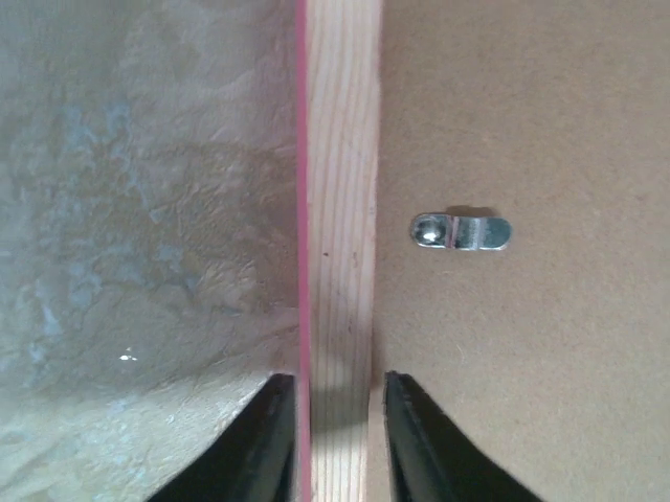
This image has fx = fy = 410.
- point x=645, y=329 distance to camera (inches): 4.6
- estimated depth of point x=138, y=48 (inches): 3.3
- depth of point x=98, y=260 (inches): 3.7
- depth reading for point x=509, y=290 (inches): 4.1
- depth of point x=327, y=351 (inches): 3.6
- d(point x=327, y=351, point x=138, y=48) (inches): 3.0
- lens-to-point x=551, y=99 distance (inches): 3.8
